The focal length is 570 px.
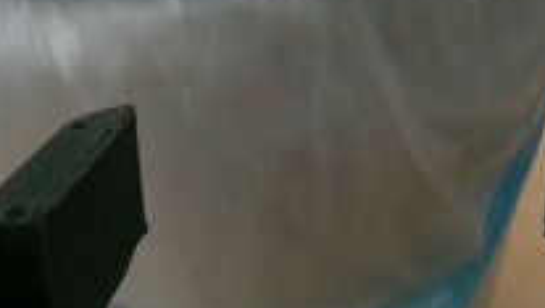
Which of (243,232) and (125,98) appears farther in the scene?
(243,232)

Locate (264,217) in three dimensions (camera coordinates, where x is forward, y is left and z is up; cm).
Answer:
(15.5, 0.2, -1.7)

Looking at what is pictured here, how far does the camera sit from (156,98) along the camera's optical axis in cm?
12.4

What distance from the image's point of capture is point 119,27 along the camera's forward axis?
0.117 meters

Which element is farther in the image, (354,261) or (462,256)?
(462,256)

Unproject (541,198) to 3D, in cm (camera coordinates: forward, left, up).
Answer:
(37.8, -17.9, -3.0)

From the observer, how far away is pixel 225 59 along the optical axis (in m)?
0.120

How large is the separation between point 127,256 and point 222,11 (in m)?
0.052

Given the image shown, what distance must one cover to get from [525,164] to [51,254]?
186 millimetres

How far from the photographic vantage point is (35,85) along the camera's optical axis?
0.417 feet

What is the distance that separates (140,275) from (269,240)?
0.049 metres

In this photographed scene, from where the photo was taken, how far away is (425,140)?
0.517 ft

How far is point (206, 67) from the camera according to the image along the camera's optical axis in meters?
0.121

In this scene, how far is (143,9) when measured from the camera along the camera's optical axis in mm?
115

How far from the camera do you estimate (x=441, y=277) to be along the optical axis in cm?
20.9

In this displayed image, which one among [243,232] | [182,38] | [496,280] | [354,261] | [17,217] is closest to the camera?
[17,217]

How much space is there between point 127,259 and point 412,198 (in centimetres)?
10.1

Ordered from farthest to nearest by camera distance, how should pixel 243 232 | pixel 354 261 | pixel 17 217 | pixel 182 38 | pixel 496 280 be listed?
1. pixel 496 280
2. pixel 354 261
3. pixel 243 232
4. pixel 182 38
5. pixel 17 217

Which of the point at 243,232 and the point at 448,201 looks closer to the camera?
the point at 243,232

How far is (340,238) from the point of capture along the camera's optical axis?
0.556 ft

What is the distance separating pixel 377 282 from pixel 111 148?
0.132 metres

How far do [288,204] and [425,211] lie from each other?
0.051 metres

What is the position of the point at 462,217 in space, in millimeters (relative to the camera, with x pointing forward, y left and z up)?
(195, -65, -21)
